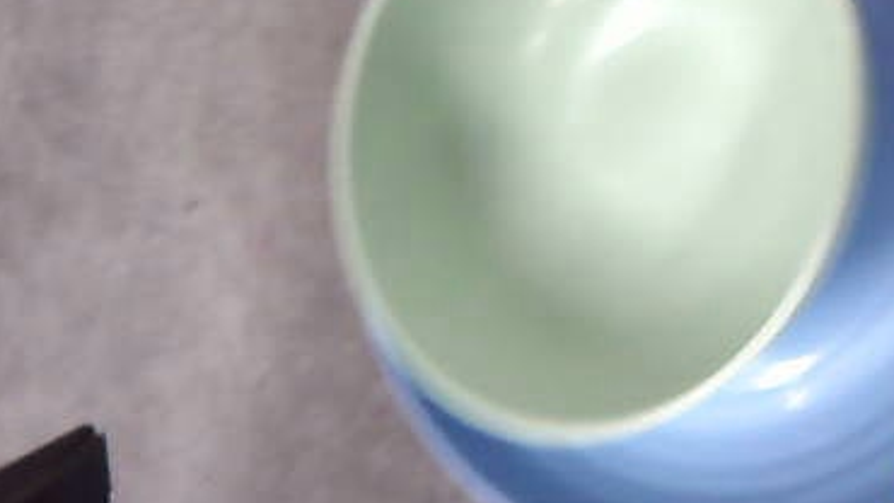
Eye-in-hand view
Looking at this photo, what's the depth of the bowl @ (598,124) in millimeters? No need to be exact. Just the number. -> 298
How far left or right of the fingertips is the bowl @ (598,124) in millimeters? No need to be exact. -> right by 24
